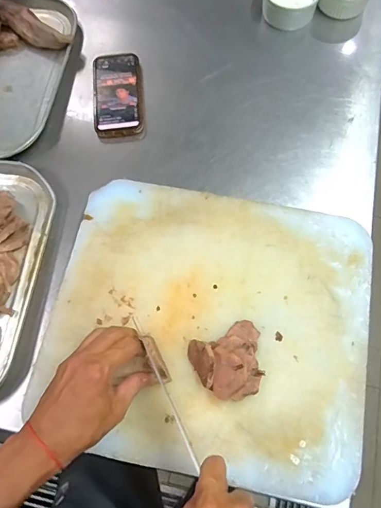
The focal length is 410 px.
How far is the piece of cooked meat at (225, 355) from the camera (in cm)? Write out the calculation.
Edges: (190, 362), (259, 334)
Actual size across the line of sight ≈ 8.9 cm
Size in pixels = sqrt((259 - 190)^2 + (362 - 334)^2) = 74 px
Depth = focal length * actual size / size in pixels = 410 * 8.9 / 74 = 49.3 cm
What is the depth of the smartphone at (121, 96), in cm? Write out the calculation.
Edges: (115, 54), (120, 137)
Actual size across the line of sight ≈ 14.2 cm
Size in pixels = sqrt((120 - 115)^2 + (137 - 54)^2) = 83 px
Depth = focal length * actual size / size in pixels = 410 * 14.2 / 83 = 70.1 cm
